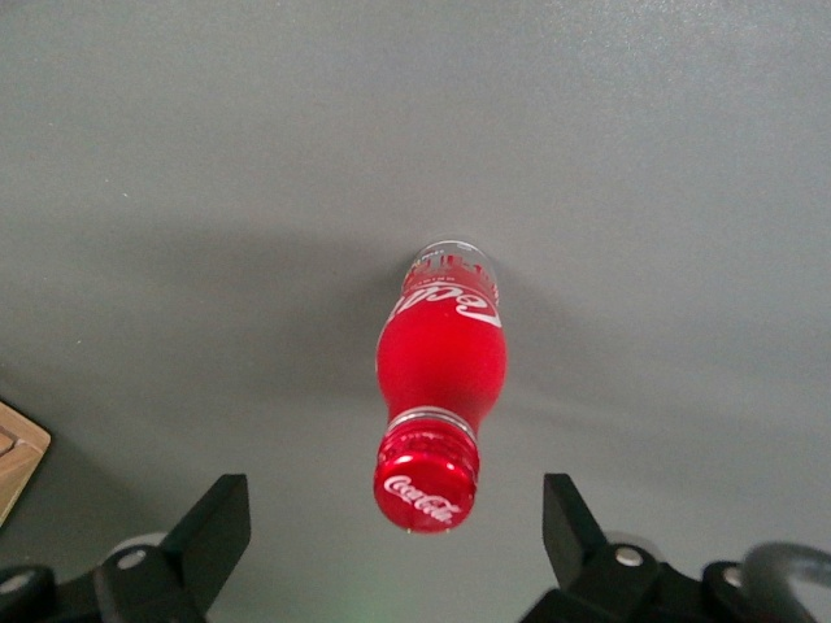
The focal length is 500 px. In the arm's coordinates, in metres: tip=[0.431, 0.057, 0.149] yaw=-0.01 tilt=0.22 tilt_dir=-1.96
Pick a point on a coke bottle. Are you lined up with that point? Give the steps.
Coke bottle: pixel (443, 360)
Where the gripper would land: (427, 313)
Gap right in the picture ≈ 0.016 m
Gap up in the picture ≈ 0.037 m (measured parallel to the ground, though from here the point appears below the landing spot)
Picture right, in the arm's axes = (cos(yaw), sin(yaw)) = (cos(-0.01), sin(-0.01)) = (1.000, -0.010)
Picture up, in the arm's axes = (-sin(yaw), cos(yaw)) = (0.010, 1.000)
Move = gap right × picture right + gap up × picture up = 0.016 × (1.000, -0.010) + 0.037 × (0.010, 1.000) = (0.016, 0.037) m
Target = tip + move = (0.431, 0.057) + (0.016, 0.037) = (0.447, 0.094) m
Distance to move = √(0.016² + 0.037²) = 0.040 m
Lined up (within 0.02 m)? 0.040 ≥ 0.02, so no
